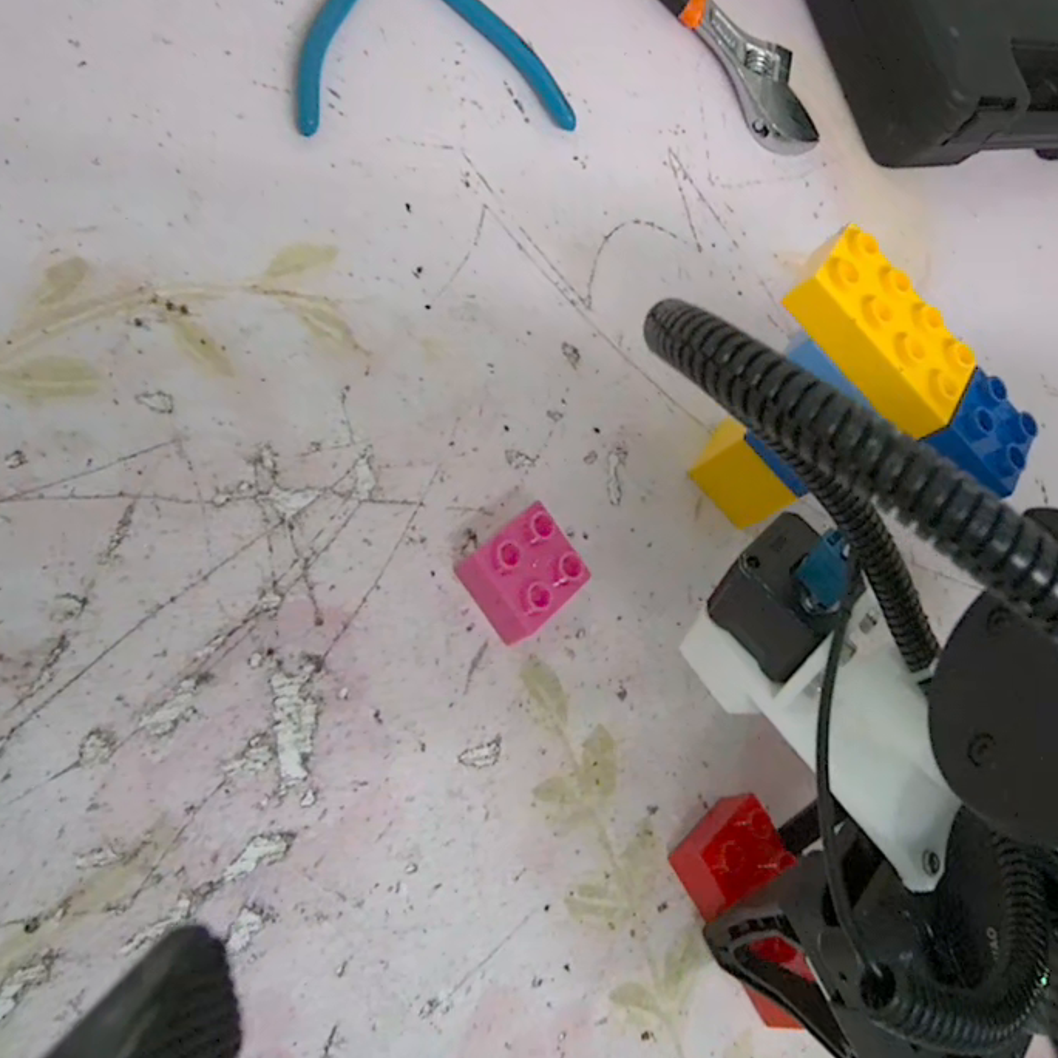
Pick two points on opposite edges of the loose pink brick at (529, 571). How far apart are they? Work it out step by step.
Real size: about 3.6 cm
Edge pixels: (480, 609), (569, 542)
Size in pixels = sqrt((569 - 480)^2 + (609 - 542)^2) = 111 px
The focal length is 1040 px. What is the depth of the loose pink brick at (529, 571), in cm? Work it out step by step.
Distance from the camera = focal length * real size / size in pixels = 1040 * 3.6 / 111 = 33.7 cm
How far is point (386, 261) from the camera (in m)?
0.382
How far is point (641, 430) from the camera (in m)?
0.418
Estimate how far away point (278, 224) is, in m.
0.365
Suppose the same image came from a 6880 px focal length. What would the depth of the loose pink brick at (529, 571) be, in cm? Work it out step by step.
Distance from the camera = focal length * real size / size in pixels = 6880 * 3.6 / 111 = 223.1 cm
